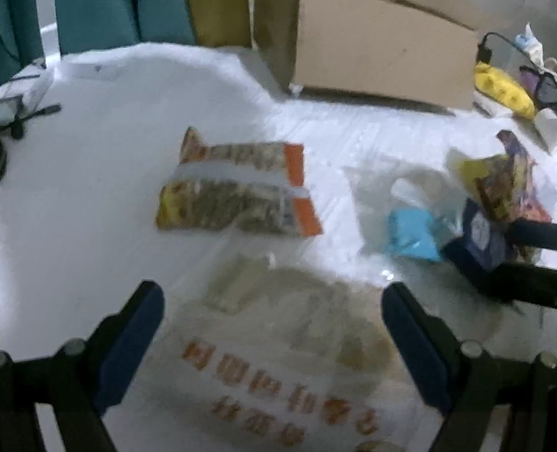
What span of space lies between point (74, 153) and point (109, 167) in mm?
49

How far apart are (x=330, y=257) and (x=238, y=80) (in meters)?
0.263

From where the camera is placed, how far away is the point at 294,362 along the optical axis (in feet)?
0.465

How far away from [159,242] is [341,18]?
271 mm

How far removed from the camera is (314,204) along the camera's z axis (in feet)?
0.715

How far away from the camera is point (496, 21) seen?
0.983 feet

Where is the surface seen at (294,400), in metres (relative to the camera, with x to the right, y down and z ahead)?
(0.008, 0.084, 0.129)

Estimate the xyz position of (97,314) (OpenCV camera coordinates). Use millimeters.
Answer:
(-99, 51, 141)

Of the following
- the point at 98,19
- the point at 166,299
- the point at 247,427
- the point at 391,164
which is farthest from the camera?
the point at 98,19

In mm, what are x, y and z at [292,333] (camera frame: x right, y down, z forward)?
(7, 57, 153)

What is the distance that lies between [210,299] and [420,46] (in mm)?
343

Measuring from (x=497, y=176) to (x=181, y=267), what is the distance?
26.8cm

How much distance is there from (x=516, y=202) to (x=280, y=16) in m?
0.310

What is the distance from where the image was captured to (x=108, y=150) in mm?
228

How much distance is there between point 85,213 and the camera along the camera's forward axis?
18.2cm

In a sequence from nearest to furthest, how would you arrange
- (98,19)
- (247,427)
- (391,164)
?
(247,427)
(391,164)
(98,19)

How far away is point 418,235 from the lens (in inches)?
6.87

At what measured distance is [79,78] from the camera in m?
0.318

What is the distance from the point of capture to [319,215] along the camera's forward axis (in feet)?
0.693

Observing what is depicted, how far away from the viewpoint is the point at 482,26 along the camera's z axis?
0.301 metres

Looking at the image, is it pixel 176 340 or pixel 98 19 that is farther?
pixel 98 19

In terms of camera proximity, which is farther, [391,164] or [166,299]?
[391,164]

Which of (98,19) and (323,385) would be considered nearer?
(323,385)
